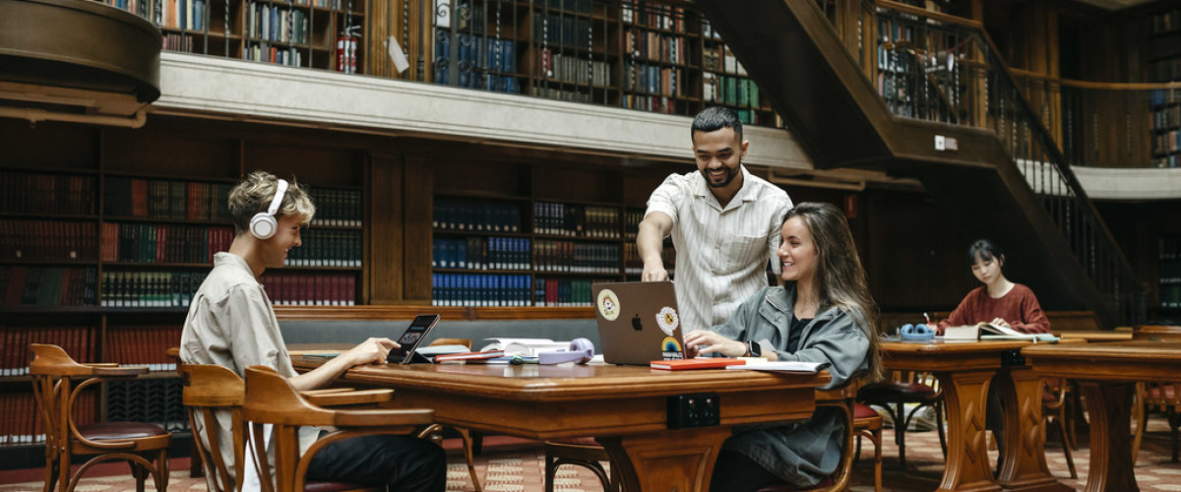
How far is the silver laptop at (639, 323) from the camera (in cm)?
226.0
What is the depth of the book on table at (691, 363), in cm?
212.9
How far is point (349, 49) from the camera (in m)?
6.910
